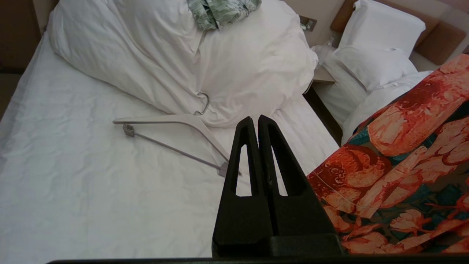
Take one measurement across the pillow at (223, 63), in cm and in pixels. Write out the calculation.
Physical size ~ 104.8 cm
Edge pixels: (69, 63), (317, 63)
Apparent size = 317 - 69 = 248 px
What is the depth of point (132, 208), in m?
0.601
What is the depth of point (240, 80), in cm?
84.3
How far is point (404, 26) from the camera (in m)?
1.894
